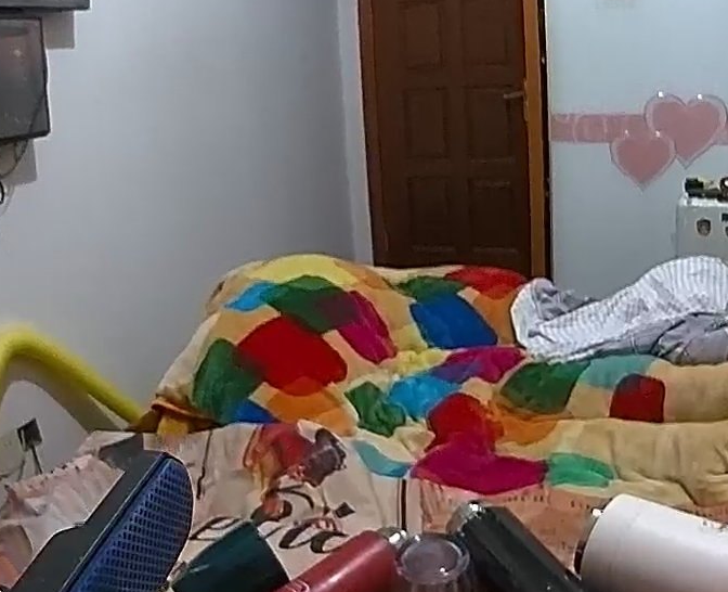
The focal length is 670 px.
(1) Is the spot at pixel (37, 280) nearer to the camera than the white bottle seen at (674, 566), or the other way round?
Solution: Pretty sure it's the white bottle seen at (674, 566).
(2) Is the red bottle seen at (336, 588) nearer to the camera than the spot at pixel (101, 267), or the other way round?
Solution: Pretty sure it's the red bottle seen at (336, 588).
(3) Is the colourful patchwork quilt seen at (444, 382) nearer to the camera than the spot at pixel (576, 224), or the other way round?
Solution: Pretty sure it's the colourful patchwork quilt seen at (444, 382).
(4) Is the spot at pixel (210, 95) nearer to the camera than the dark green cup seen at (230, 574), or the other way round?
Solution: Pretty sure it's the dark green cup seen at (230, 574).
(5) Is the spot at pixel (246, 458) nearer to the camera than the spot at pixel (121, 59), or the other way round?
Solution: Pretty sure it's the spot at pixel (246, 458).
(6) Kindly provide the distance between the colourful patchwork quilt seen at (444, 382) and the white bottle seen at (674, 566).
Solution: Straight line: 67.2 cm.
(7) In three-dimensional space, how far apart are the dark green cup seen at (230, 574) and the red bottle seen at (336, 588)?
Solution: It comes to 9.3 cm.
